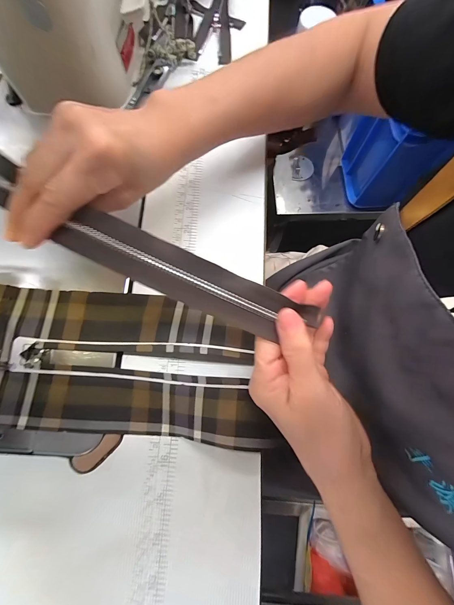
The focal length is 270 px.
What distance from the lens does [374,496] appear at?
0.167 meters

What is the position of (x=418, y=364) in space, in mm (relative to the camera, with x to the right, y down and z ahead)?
(118, 38, 169)

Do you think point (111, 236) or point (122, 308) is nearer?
point (111, 236)

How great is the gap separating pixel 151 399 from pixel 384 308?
0.615ft

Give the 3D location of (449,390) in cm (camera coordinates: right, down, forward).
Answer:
(12.4, 4.9, 15.3)

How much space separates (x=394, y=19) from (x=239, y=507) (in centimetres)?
38.6

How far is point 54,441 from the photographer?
0.216 metres

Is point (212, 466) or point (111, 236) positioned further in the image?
point (212, 466)

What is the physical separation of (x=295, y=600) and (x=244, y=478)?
0.369 m

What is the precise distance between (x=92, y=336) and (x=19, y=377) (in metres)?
0.065

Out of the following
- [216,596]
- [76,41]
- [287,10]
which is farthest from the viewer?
[287,10]

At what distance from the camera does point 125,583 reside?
0.194 m

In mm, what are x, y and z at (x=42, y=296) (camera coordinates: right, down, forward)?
(-165, -5, 246)

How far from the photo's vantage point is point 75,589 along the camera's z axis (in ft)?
0.630

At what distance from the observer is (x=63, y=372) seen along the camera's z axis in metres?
0.229

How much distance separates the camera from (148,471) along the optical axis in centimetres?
21.3

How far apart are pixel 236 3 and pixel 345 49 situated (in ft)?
0.894

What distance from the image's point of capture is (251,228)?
0.270 metres

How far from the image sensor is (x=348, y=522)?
0.158m

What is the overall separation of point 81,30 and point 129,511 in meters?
0.391

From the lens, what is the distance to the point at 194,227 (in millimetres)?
268

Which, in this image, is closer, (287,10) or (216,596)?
(216,596)

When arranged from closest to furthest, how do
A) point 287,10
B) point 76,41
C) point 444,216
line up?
point 444,216, point 76,41, point 287,10
